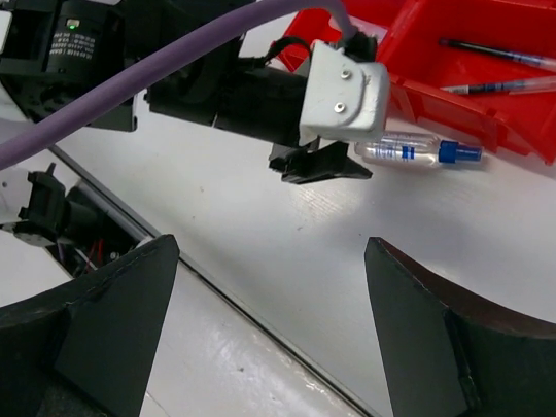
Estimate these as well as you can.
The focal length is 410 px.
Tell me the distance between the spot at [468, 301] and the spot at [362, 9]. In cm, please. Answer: 49.3 cm.
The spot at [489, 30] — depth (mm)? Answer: 400 mm.
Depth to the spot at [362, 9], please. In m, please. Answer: 0.494 m.
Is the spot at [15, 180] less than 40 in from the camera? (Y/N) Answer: Y.
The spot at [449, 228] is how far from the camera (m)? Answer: 0.398 m.
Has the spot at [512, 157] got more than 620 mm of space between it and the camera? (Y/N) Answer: N.
